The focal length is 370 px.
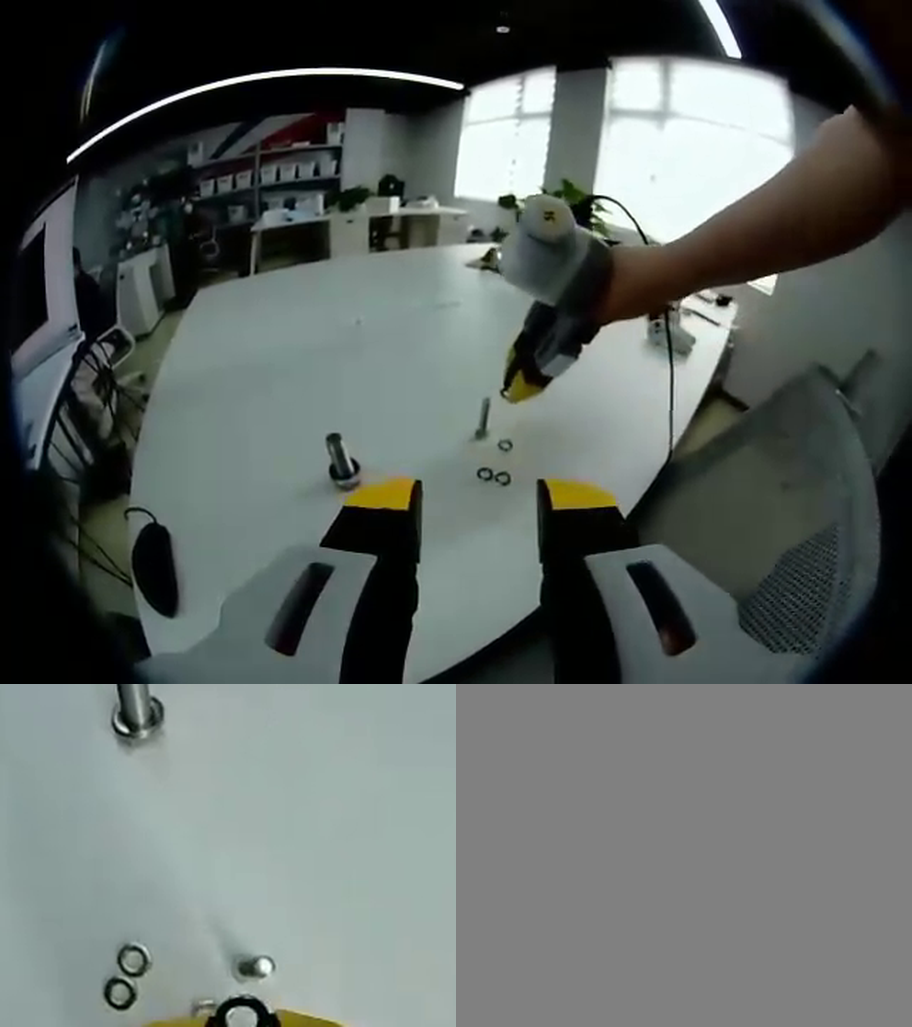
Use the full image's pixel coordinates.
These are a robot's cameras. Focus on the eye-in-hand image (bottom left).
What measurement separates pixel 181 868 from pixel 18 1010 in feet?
0.428

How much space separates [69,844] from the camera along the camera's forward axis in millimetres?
211

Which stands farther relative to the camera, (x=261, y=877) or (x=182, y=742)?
(x=182, y=742)

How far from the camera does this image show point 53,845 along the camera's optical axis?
20.9 cm

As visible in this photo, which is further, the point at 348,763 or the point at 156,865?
the point at 348,763

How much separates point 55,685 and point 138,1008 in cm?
24.6

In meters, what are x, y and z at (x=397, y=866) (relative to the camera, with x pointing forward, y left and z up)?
(0.223, -0.110, -0.008)

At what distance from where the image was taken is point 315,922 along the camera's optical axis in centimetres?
20.7

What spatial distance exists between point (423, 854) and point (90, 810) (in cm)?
22.1

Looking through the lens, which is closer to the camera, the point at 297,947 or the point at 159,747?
the point at 297,947

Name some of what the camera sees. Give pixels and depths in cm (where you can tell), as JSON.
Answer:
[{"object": "dark washer", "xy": [242, 1022]}, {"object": "thicker stud", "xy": [135, 695], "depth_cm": 19.9}]

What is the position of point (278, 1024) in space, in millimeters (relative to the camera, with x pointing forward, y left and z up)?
(97, -14, -48)

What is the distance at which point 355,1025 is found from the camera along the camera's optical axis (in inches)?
7.47

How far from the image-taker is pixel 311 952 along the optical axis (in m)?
0.202

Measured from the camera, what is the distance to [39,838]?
0.210 metres

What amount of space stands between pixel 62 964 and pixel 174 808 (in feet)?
0.374

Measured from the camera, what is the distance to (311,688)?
0.265 m

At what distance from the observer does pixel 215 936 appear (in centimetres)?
20.1
